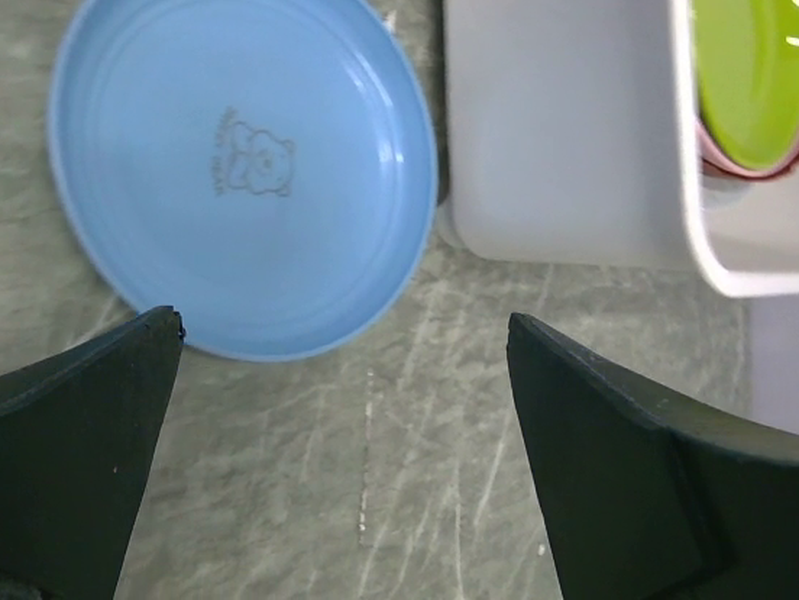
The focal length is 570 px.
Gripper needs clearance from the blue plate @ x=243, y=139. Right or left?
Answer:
right
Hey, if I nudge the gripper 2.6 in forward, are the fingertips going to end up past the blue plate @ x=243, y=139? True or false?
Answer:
false
